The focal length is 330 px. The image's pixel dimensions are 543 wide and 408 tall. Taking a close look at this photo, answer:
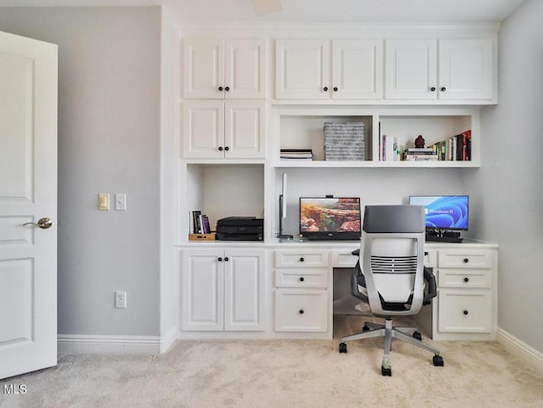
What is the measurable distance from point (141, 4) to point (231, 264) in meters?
2.06

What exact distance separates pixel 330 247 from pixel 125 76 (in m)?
2.04

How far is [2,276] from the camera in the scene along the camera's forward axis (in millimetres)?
1971

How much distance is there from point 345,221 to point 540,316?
1.47 meters

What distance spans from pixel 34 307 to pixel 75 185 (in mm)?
865

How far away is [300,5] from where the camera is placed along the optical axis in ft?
7.90

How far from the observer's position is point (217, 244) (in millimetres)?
2617

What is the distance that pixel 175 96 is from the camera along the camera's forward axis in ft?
8.59

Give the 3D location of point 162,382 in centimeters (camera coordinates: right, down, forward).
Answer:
(-67, 110, 199)

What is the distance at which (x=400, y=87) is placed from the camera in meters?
2.71

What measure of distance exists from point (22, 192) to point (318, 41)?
243 cm

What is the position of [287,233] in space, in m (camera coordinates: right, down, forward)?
(0.16, 0.29, 3.18)

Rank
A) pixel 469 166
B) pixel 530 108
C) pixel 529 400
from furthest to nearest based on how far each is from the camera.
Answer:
pixel 469 166, pixel 530 108, pixel 529 400

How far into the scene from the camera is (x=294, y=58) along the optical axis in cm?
269

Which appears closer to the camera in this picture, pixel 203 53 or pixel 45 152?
pixel 45 152

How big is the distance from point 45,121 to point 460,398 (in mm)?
3048

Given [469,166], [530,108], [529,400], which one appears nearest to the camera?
[529,400]

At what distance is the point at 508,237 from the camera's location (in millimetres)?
2531

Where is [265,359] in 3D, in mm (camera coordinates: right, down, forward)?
(-42, 1094, 2291)

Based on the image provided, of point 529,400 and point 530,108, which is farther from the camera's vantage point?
point 530,108

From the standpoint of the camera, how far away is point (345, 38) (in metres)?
2.69

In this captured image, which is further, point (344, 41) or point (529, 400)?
point (344, 41)

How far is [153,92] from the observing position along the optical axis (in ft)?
7.87
